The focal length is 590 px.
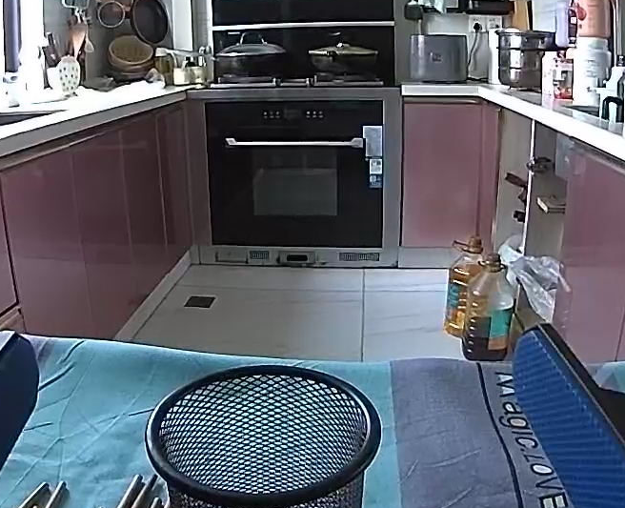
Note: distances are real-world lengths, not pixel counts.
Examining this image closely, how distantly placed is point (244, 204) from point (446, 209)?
2.858ft

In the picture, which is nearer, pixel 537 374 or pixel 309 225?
pixel 537 374

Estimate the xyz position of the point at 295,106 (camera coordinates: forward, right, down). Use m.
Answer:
(2.358, -0.066, -0.605)

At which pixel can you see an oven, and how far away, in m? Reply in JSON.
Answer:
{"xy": [297, 172], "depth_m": 2.455}

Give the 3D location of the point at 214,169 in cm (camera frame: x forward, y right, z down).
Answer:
(247.7, -41.9, -36.2)

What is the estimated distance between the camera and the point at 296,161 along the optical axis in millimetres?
2435

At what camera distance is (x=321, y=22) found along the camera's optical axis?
2.61 m

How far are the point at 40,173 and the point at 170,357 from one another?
105.1 cm

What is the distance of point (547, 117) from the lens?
1.40m

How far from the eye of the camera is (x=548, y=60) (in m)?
1.81

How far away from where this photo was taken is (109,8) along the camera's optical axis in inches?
100.38

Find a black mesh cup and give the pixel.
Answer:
(264, 497)

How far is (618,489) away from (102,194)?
174.0 cm

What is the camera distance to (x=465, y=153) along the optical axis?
2.36m

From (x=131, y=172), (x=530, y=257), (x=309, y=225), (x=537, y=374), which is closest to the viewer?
(x=537, y=374)

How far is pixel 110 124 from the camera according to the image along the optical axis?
1698mm

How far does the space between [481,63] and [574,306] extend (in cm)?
164.2

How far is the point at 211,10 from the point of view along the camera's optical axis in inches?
105.00
